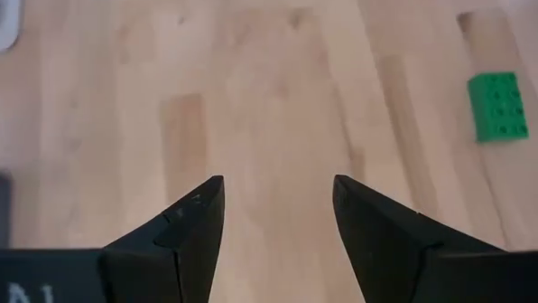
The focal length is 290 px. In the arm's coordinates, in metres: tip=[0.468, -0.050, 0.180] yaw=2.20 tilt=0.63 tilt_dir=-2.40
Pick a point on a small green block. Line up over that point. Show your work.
Small green block: pixel (493, 87)
Spot straight below the gripper: (279, 213)
Offset right in the image: about 0.200 m
Offset up in the image: about 0.109 m
Image right, in the arm's axes = (cos(yaw), sin(yaw)) = (cos(2.20), sin(2.20)) = (-0.589, 0.808)
Image up, in the arm's axes = (-sin(yaw), cos(yaw)) = (-0.808, -0.589)
Move = offset right * image right + offset up * image up = 0.200 * (-0.589, 0.808) + 0.109 * (-0.808, -0.589) = (-0.206, 0.097) m
Goal = tip + move = (0.468, -0.050) + (-0.206, 0.097) = (0.262, 0.047) m
Distance to move = sqrt((-0.206)^2 + 0.097^2) = 0.228 m
Lined up to begin with (within 0.02 m)? 0.228 >= 0.02, so no
